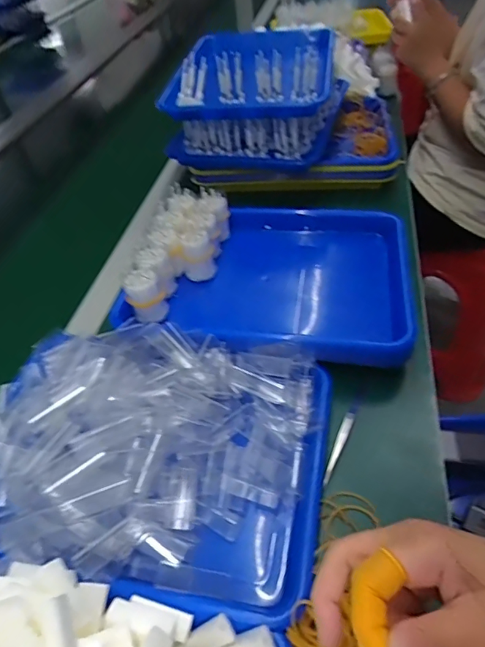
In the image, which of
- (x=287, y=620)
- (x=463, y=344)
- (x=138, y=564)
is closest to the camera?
(x=287, y=620)

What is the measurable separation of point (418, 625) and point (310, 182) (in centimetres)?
67.6

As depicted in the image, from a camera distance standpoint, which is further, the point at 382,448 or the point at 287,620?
the point at 382,448

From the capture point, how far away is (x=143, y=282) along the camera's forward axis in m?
0.517

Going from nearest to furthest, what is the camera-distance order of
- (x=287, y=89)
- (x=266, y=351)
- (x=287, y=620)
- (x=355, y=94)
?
(x=287, y=620) → (x=266, y=351) → (x=287, y=89) → (x=355, y=94)

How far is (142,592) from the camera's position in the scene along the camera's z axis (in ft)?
1.121

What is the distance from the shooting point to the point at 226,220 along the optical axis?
0.657m

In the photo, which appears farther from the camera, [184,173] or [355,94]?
[355,94]

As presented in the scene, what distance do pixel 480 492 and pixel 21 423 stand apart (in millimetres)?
593

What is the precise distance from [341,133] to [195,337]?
1.899 feet

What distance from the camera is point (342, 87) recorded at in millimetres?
915

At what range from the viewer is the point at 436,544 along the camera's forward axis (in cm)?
24.6

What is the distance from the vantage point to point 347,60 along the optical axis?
1096mm

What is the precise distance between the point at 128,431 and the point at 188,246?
0.800 ft

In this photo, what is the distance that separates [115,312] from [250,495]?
0.256 meters

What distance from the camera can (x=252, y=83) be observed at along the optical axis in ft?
2.197

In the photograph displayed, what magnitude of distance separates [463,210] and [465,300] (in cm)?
31.9

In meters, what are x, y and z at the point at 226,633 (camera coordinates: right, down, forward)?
(-0.011, 0.209, 0.316)

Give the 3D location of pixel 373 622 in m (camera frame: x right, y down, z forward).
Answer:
(0.065, 0.147, 0.232)

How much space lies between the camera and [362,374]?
49.7cm

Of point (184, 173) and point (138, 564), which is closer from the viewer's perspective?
point (138, 564)

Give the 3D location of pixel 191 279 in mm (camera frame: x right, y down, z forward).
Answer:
(-65, -56, 600)

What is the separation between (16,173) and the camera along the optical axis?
201.0 centimetres
